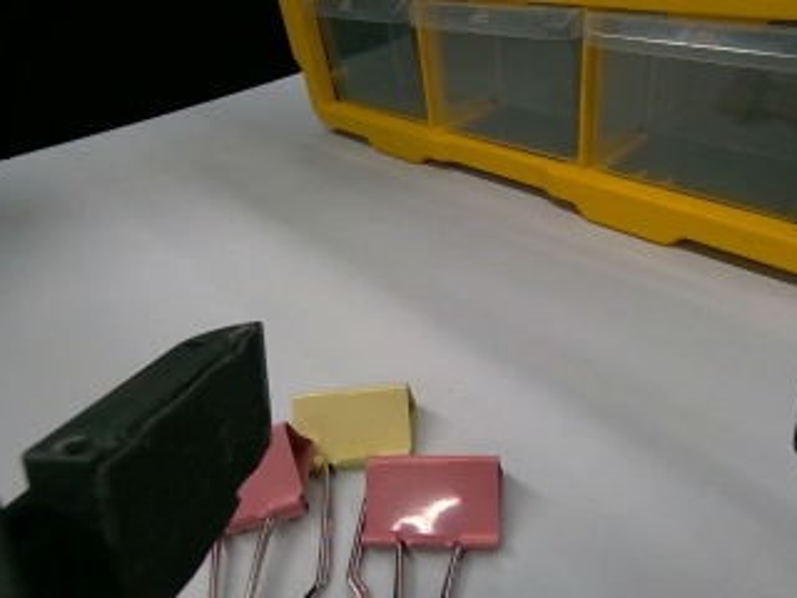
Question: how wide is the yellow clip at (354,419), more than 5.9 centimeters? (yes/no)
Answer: No.

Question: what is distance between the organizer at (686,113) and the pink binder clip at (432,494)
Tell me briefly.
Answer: 20.3 centimeters

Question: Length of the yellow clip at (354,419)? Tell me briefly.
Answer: I make the yellow clip at (354,419) about 3.9 centimeters.

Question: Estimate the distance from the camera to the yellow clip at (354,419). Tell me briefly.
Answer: Roughly 18.9 centimeters.

